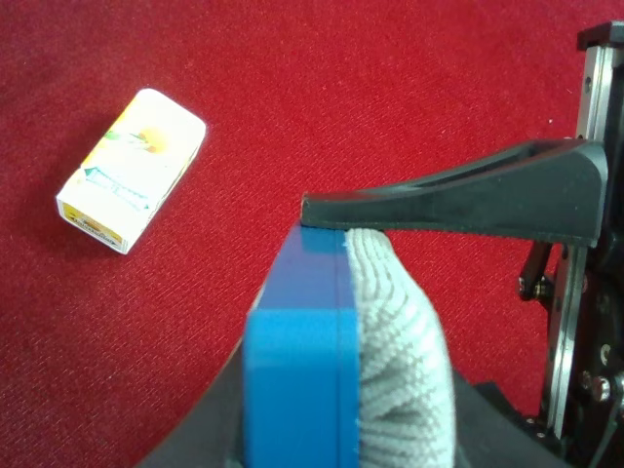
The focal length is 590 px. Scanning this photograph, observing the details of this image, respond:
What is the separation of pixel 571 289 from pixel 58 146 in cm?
28.8

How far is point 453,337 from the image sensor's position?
0.399 m

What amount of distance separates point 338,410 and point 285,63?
0.366m

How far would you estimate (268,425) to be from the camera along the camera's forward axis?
0.239 feet

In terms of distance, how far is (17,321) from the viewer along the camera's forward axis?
31.2 centimetres

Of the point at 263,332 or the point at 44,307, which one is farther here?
the point at 44,307

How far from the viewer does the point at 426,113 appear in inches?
17.31

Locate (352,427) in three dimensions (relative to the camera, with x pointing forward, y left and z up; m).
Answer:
(0.072, -0.004, -0.023)

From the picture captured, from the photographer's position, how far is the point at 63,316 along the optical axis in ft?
1.049

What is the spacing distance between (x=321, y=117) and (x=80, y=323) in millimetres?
202

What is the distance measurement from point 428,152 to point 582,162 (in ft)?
0.982

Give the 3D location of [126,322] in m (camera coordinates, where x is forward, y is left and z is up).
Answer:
(0.330, 0.104, -0.048)

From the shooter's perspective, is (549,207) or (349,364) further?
(549,207)

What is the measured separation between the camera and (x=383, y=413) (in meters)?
0.077

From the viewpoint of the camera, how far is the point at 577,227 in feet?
0.454

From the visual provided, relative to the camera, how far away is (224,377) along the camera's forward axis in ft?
0.317

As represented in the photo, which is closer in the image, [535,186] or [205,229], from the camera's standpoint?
[535,186]

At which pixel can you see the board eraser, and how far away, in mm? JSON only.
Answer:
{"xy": [336, 370], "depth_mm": 71}
